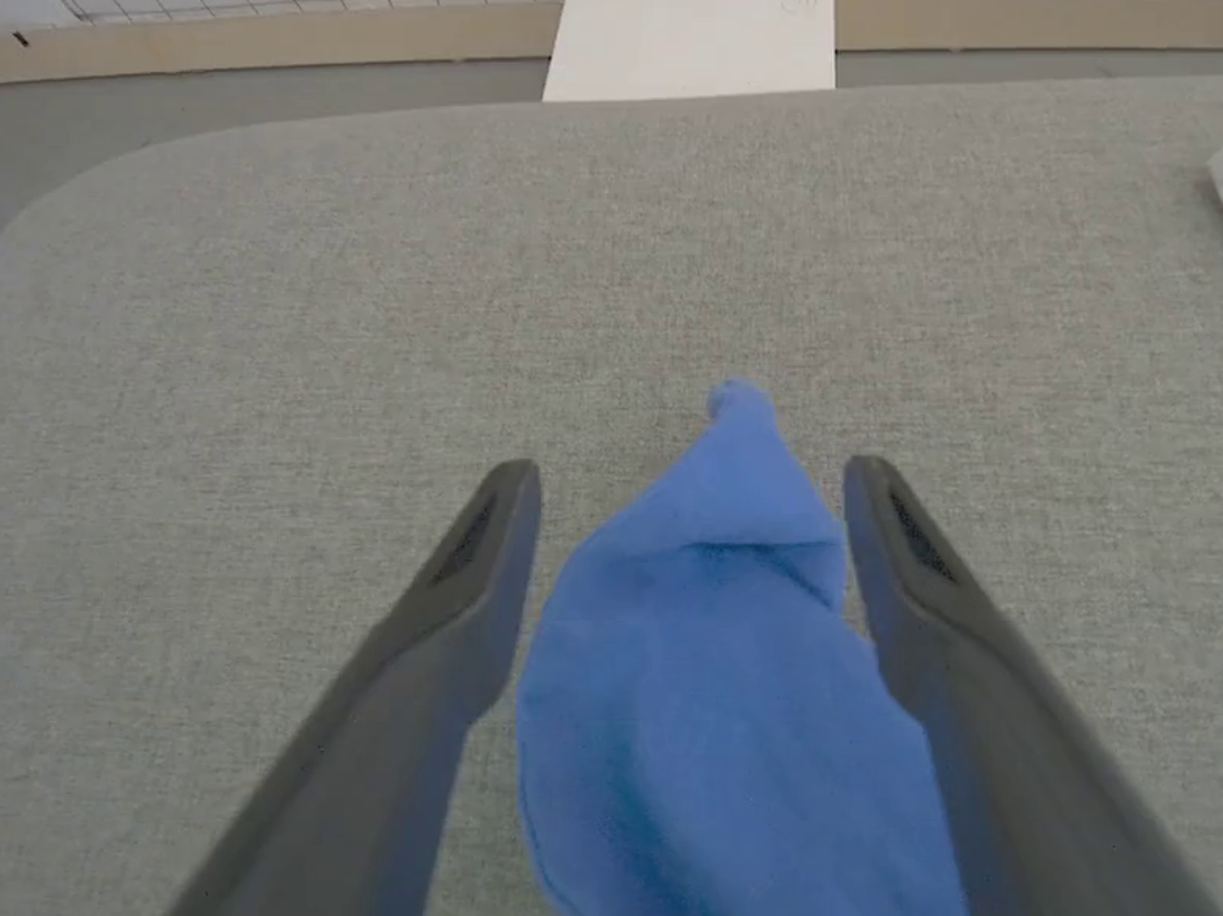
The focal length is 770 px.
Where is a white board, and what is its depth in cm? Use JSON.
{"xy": [690, 5], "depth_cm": 64.5}
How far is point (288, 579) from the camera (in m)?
0.21
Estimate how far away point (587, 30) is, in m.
0.65
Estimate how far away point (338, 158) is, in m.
0.31
